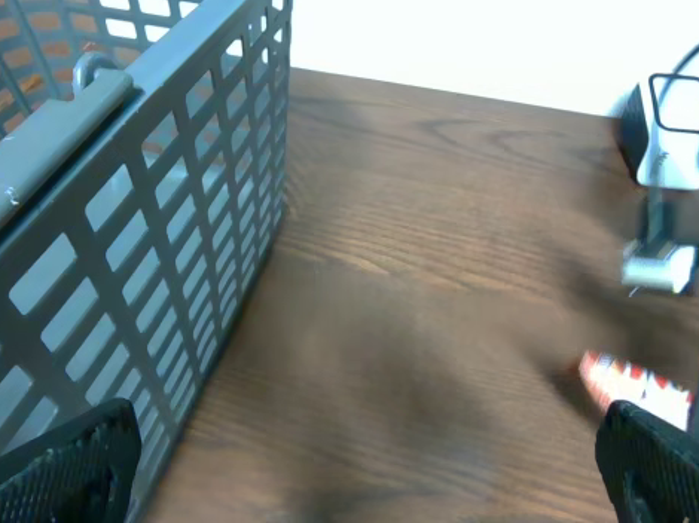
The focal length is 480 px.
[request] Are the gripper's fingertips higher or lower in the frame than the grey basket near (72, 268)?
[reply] The gripper's fingertips are lower in the frame.
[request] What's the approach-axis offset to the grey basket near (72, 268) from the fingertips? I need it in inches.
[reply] Roughly 2.6 inches.
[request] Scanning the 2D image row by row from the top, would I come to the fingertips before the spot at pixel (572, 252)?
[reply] No.
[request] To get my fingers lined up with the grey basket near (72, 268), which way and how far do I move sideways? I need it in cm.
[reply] Something like 9.4 centimeters to the left.
